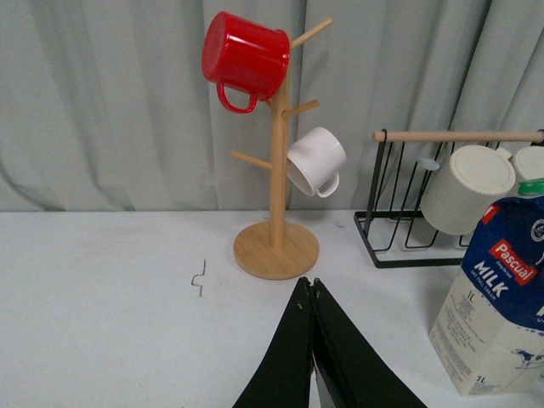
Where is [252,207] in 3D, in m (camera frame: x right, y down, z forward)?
(-0.035, -0.003, 0.588)

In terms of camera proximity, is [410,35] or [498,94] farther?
[498,94]

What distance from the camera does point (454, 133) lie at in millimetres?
440

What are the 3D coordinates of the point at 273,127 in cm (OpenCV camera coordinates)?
(0.1, -9.5, 39.2)

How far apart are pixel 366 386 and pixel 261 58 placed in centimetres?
31.1

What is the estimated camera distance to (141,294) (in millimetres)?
426

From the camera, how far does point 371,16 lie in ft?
1.33

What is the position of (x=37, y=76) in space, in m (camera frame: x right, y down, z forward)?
(-0.301, -0.171, 0.432)

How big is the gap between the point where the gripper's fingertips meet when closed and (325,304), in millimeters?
17

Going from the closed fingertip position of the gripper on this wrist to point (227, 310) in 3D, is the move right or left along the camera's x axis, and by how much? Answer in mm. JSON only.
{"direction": "left", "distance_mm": 63}

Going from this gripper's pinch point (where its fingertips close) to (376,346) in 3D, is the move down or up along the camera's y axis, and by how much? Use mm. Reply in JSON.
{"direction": "down", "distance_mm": 128}

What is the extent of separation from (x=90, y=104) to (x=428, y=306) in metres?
0.52

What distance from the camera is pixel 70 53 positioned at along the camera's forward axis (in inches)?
16.97

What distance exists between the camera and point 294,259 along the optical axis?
465 mm

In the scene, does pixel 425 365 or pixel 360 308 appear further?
pixel 360 308

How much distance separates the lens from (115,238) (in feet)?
1.71

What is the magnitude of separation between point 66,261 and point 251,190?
0.29 meters

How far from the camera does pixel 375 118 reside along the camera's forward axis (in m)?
0.49

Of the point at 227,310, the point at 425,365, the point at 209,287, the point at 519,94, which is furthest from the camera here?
the point at 519,94

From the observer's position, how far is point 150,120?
1.546ft

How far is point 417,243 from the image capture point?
0.51 meters

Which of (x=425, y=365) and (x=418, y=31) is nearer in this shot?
(x=425, y=365)

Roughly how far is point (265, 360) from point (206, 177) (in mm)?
485

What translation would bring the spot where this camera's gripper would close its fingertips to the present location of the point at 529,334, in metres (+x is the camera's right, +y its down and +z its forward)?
(0.187, 0.074, 0.155)

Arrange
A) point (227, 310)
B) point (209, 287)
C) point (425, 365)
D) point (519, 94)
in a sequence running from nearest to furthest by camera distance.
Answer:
point (425, 365)
point (227, 310)
point (209, 287)
point (519, 94)

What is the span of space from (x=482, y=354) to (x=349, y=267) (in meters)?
0.20

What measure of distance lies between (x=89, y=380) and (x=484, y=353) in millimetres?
367
